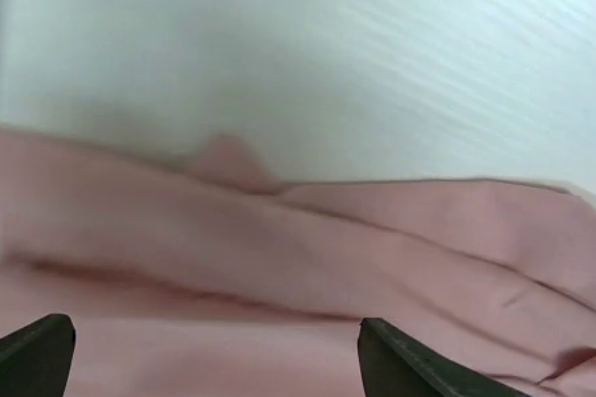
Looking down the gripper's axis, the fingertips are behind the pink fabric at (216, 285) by 70 mm.
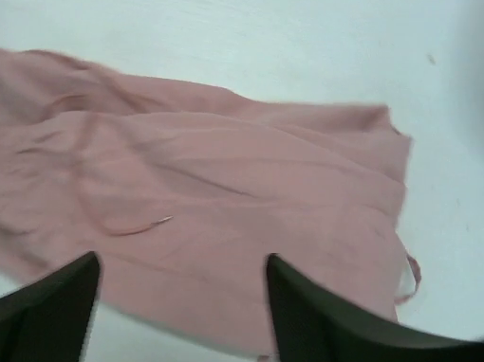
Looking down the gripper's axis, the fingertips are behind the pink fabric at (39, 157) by 218 mm.
